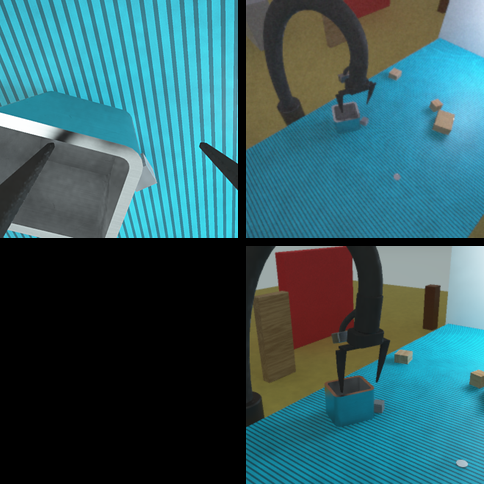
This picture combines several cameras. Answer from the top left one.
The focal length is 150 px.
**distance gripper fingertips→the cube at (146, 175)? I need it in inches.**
2

